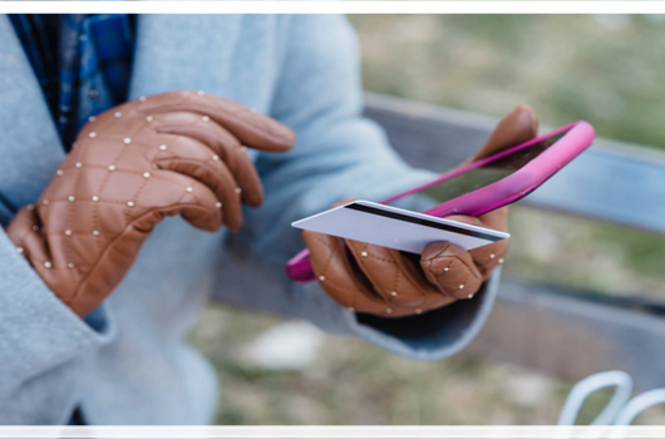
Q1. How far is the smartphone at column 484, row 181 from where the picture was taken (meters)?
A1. 0.380 meters.

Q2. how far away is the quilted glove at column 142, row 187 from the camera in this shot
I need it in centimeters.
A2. 38.3 centimeters.

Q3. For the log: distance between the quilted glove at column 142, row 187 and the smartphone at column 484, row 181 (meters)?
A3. 0.160 meters.

